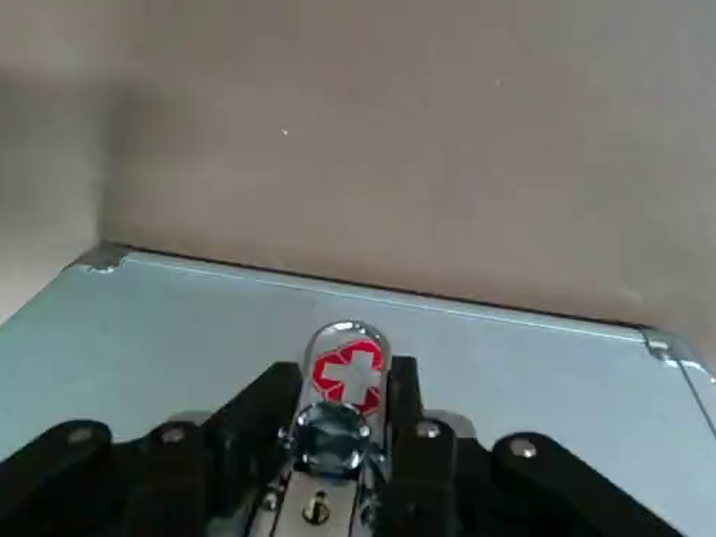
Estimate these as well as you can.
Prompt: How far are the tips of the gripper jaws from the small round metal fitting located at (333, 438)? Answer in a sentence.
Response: From the fingertips, the distance to the small round metal fitting located at (333, 438) comes to 0.027 metres.

